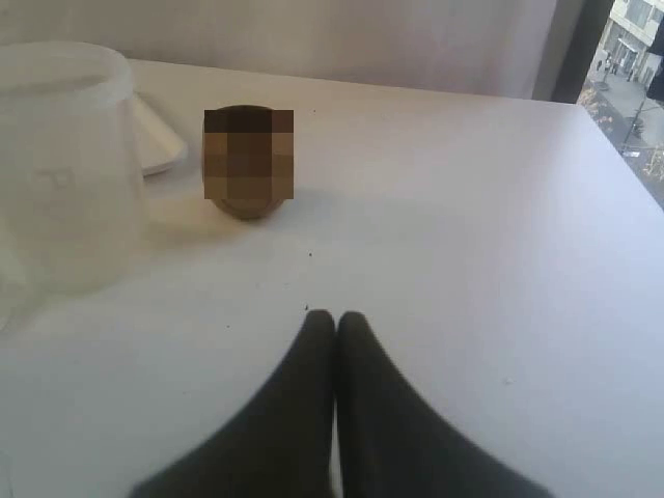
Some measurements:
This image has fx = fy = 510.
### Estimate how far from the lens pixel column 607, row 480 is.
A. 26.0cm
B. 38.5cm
A

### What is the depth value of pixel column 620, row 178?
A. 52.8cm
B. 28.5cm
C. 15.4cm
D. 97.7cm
A

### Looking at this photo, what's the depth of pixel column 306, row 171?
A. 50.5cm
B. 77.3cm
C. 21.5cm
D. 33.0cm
A

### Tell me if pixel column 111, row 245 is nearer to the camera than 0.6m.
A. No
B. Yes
B

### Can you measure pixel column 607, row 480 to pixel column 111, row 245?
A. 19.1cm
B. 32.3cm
B

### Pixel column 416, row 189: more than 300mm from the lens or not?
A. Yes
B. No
A

